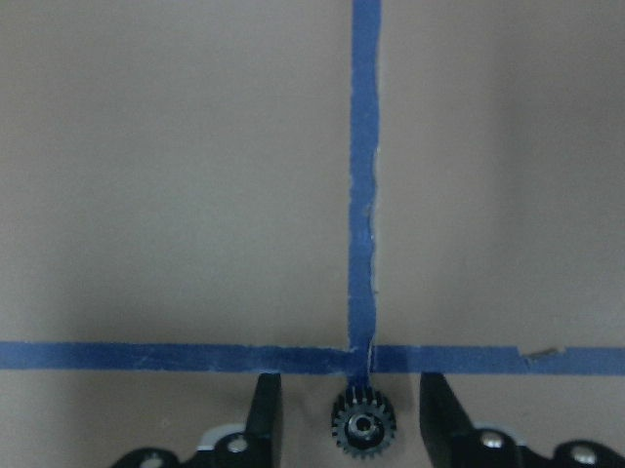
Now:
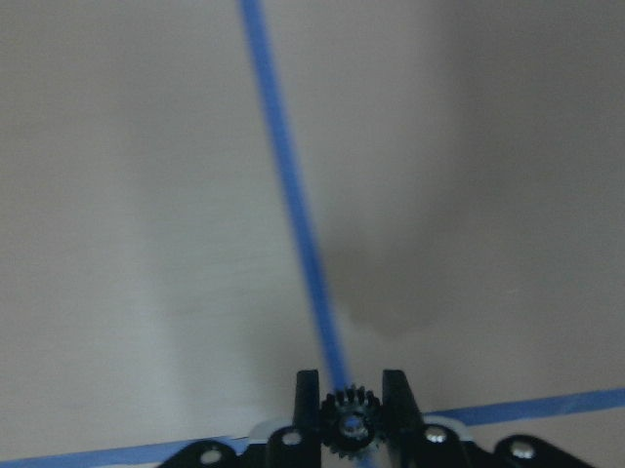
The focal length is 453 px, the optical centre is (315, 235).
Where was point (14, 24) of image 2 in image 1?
out of view
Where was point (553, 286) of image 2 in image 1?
[21, 196]
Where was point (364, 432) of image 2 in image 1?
moved
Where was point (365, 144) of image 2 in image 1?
out of view
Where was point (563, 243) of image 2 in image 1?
[37, 141]
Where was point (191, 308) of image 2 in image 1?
out of view
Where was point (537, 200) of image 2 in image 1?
[9, 80]
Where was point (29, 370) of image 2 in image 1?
out of view
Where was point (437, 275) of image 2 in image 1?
out of view
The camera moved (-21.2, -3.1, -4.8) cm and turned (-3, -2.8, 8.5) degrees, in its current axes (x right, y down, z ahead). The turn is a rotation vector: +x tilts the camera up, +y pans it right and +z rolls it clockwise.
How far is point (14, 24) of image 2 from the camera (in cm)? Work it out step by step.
Match in image 1: out of view, so can't triangulate
Estimated depth: about 21.7 cm
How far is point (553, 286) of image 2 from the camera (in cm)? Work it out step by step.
Match in image 1: (21, 196)
Lens distortion: small
Without the rotation = (21, 196) rotated by (3, 2.8, -8.5) degrees = (46, 215)
Shift in x = 46 - 553 = -507 px
Pixels from centre = 46 - 315 = -269 px
Depth = (focal length * move right - pixels from centre * move ahead) / shift = (453 * (-21.2) - (-269) * (-4.8)) / (-507) = (-9603.6 - 1291.2) / (-507) = -10894.8 / (-507) = 21.5 cm
